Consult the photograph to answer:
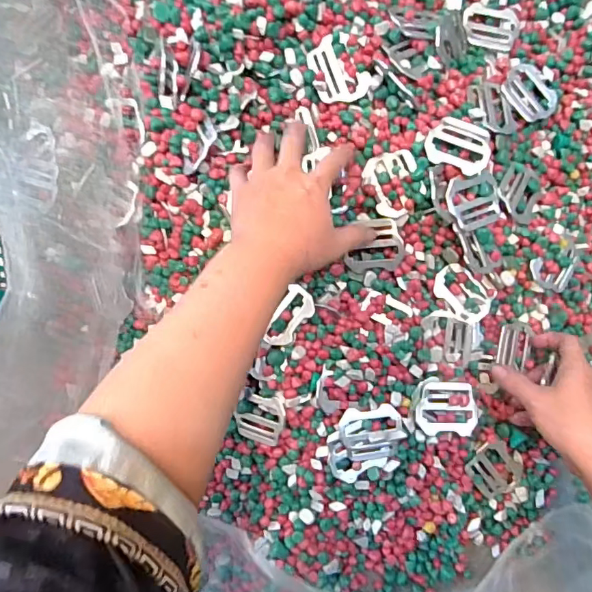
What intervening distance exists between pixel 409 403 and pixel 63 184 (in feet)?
1.283

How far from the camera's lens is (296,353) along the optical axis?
43.5 centimetres

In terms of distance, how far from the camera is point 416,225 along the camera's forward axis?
1.459ft

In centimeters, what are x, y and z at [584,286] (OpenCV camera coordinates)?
(29.6, -0.9, 45.6)

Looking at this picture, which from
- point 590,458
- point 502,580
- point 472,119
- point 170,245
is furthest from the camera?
point 170,245

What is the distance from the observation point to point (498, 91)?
0.459 meters

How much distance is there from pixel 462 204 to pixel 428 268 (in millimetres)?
66

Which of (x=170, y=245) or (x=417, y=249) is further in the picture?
(x=170, y=245)

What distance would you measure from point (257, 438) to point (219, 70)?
335 millimetres

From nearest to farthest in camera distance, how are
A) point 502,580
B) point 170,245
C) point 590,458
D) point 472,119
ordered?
1. point 590,458
2. point 502,580
3. point 472,119
4. point 170,245

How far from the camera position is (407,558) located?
1.479 ft

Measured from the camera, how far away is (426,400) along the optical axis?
43.1 cm

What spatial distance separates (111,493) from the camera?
0.220 metres

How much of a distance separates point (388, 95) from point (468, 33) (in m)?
0.124

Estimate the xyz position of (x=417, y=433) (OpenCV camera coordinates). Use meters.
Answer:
(0.116, 0.130, 0.435)

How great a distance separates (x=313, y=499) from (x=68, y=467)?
276mm

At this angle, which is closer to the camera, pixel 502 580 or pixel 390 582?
pixel 502 580

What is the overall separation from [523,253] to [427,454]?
216mm

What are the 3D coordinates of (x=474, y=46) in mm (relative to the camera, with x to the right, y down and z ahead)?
(183, -248, 484)

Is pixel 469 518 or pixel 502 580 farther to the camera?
pixel 469 518

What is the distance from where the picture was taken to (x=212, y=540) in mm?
474

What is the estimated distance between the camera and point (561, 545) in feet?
1.351

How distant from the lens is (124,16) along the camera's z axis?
50.1cm
